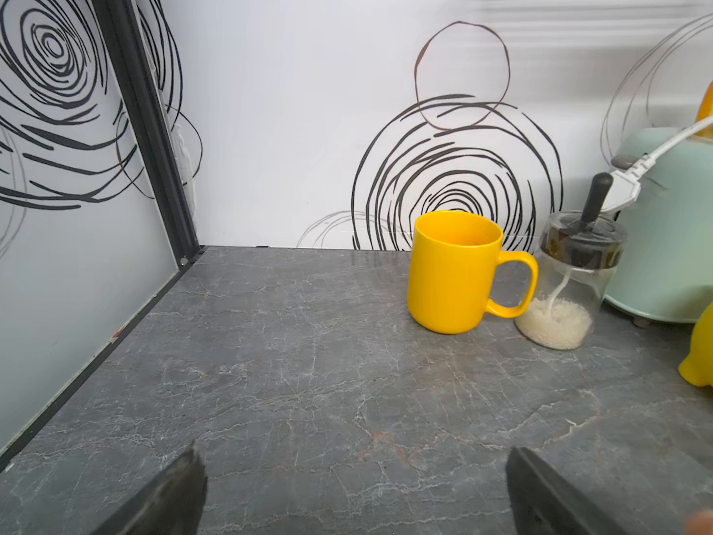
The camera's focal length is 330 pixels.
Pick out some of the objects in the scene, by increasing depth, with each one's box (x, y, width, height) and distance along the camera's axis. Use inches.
glass sugar jar: [515, 212, 112, 138]; 10.6 in
yellow mug: [408, 211, 130, 123]; 11.0 in

